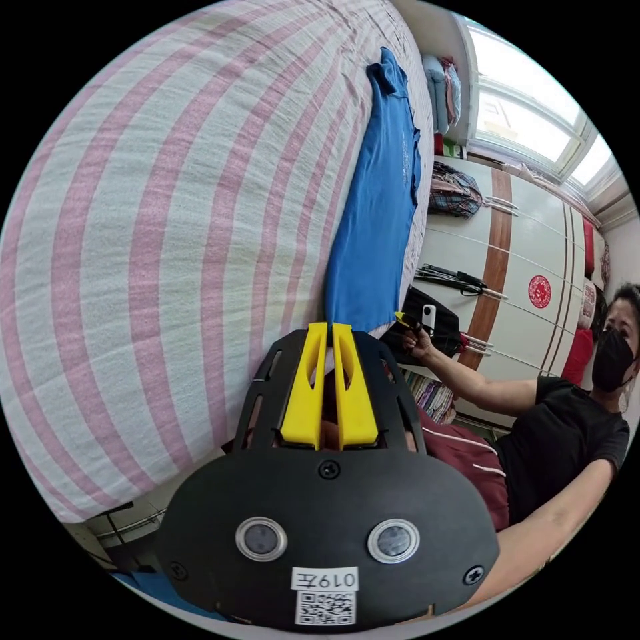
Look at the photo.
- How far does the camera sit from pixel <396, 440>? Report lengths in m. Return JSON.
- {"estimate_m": 0.058}
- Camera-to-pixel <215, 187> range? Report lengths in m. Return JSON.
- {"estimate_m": 0.071}
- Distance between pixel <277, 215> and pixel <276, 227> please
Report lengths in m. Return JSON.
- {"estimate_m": 0.008}
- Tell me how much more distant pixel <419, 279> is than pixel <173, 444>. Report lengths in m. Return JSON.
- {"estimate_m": 1.617}
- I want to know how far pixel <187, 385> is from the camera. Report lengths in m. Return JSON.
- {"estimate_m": 0.086}
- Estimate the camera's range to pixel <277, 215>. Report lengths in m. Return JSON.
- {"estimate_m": 0.115}
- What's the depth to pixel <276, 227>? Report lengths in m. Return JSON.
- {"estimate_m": 0.117}
